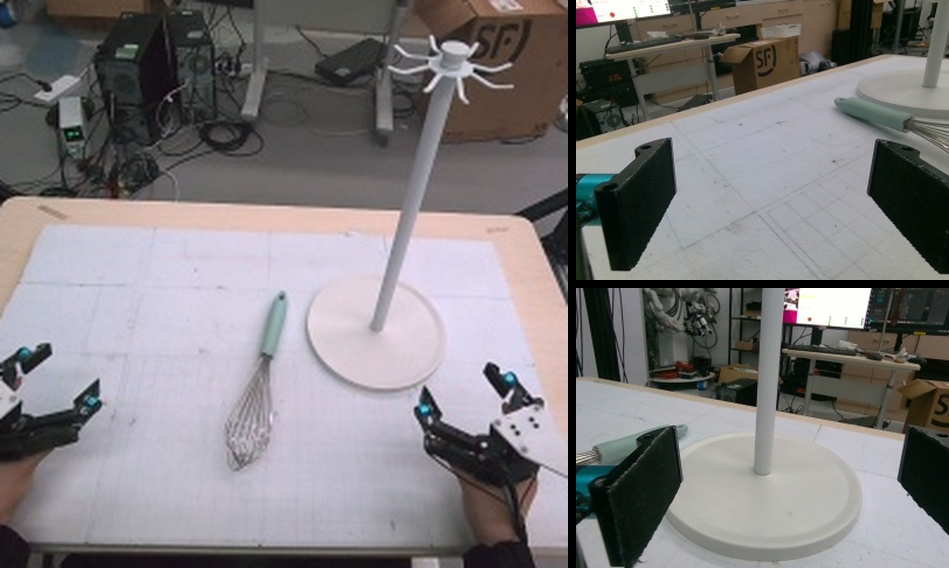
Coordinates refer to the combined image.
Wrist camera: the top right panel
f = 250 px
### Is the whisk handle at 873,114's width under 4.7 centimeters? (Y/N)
Y.

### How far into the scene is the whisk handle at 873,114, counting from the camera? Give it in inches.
12.4

